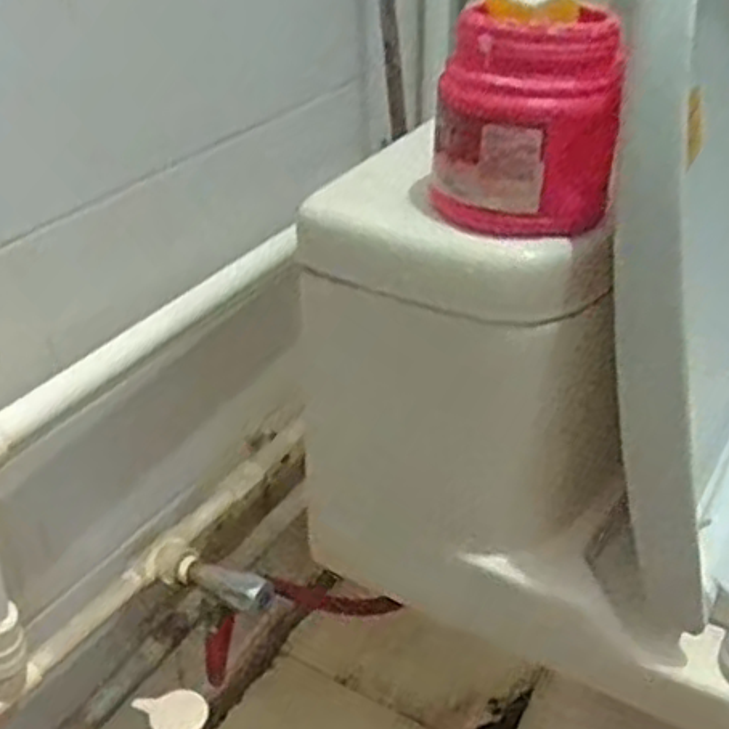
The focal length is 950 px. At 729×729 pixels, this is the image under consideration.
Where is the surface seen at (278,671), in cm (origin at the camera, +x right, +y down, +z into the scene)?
(-9.8, 35.0, 107.0)

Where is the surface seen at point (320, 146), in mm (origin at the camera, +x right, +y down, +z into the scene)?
(-50, -246, 1087)

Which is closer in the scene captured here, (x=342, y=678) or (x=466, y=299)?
(x=466, y=299)

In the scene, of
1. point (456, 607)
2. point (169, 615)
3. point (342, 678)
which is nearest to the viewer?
point (456, 607)

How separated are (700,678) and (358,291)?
31.3cm

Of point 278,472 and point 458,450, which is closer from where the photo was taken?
point 458,450

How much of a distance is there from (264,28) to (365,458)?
1.959ft

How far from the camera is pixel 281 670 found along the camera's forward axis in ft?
3.53

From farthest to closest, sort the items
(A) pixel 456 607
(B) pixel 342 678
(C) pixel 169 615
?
(B) pixel 342 678, (C) pixel 169 615, (A) pixel 456 607

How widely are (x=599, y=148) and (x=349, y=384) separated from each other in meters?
0.21

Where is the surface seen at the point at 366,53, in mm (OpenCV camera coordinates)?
(2, -309, 959)

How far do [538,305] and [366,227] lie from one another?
0.363 feet

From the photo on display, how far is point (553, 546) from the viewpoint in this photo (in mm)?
601

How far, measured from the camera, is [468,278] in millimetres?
528

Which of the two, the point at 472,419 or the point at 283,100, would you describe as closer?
the point at 472,419

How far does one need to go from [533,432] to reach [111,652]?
0.48 meters

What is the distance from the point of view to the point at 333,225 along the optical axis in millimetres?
572

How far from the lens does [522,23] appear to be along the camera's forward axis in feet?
1.61

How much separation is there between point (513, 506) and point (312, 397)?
0.501ft

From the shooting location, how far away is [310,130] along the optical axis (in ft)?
3.56

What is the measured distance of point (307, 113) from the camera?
1.07 meters

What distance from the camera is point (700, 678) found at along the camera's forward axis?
22.55 inches

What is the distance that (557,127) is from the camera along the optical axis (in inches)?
19.67
